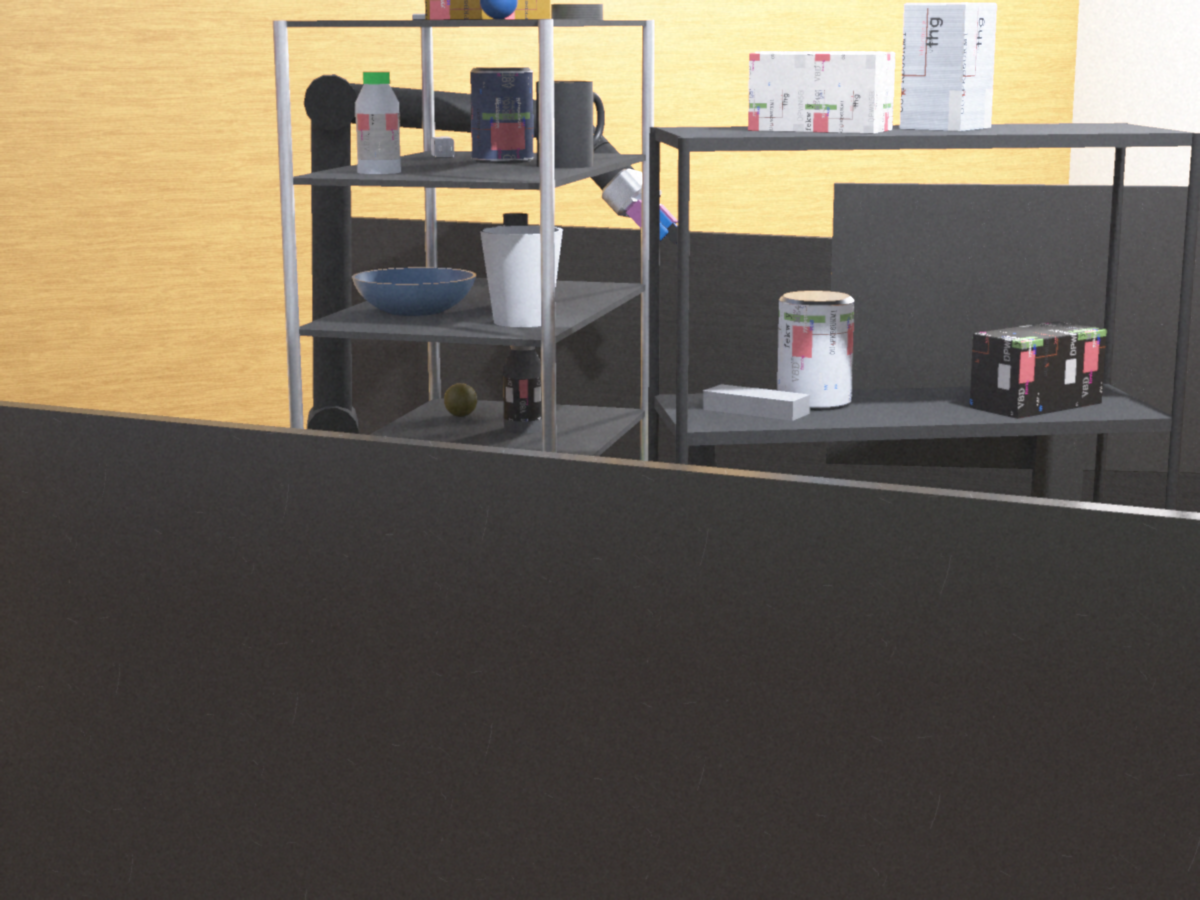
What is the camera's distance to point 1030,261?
2.074 metres

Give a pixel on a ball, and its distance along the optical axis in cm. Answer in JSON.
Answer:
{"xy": [460, 400], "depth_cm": 227.2}

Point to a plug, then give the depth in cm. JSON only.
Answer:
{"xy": [442, 147], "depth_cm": 220.9}

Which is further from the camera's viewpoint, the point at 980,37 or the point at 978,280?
the point at 978,280

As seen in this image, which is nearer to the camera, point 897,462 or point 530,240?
point 530,240

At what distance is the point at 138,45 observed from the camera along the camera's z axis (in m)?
4.339

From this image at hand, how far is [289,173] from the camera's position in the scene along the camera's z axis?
1.922 m

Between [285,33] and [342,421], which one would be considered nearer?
[285,33]

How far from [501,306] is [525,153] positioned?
24.4 centimetres

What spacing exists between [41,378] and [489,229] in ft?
8.881

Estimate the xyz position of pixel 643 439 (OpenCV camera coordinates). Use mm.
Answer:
(57, -14, 2341)

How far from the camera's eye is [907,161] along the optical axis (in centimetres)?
535.3

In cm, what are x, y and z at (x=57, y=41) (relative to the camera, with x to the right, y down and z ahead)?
(-128.6, -96.8, 425.7)

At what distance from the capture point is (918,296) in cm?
209.9

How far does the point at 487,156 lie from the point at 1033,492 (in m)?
0.754

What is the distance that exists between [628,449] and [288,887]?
1171mm

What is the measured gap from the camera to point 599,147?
249.4cm

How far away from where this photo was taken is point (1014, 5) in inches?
212.60

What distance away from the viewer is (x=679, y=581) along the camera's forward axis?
1572 mm
